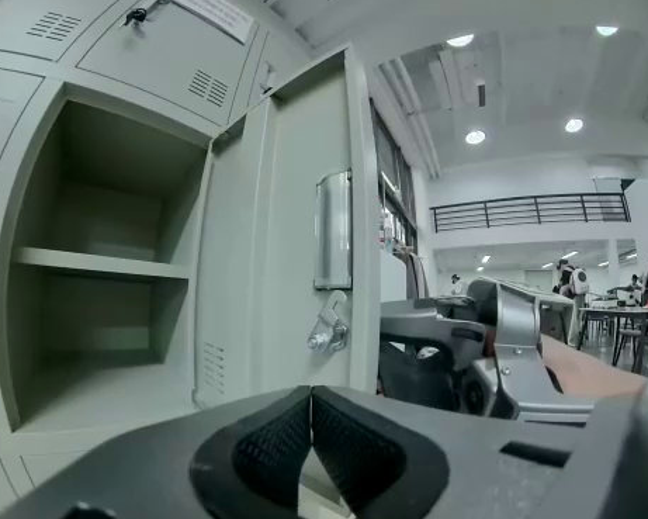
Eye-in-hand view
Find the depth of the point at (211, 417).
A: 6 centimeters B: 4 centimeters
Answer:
A
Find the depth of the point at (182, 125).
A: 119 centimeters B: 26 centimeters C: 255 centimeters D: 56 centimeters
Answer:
B
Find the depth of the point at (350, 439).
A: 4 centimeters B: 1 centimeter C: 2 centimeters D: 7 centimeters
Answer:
D
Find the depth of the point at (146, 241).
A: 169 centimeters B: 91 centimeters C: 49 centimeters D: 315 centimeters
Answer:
C
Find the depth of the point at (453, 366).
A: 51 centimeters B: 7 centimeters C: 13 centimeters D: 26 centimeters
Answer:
C
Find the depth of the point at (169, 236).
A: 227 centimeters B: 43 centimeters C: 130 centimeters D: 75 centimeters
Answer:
B
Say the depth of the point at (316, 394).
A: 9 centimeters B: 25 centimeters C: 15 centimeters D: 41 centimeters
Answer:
A
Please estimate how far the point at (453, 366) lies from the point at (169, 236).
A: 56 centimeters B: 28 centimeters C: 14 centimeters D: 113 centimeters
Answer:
A
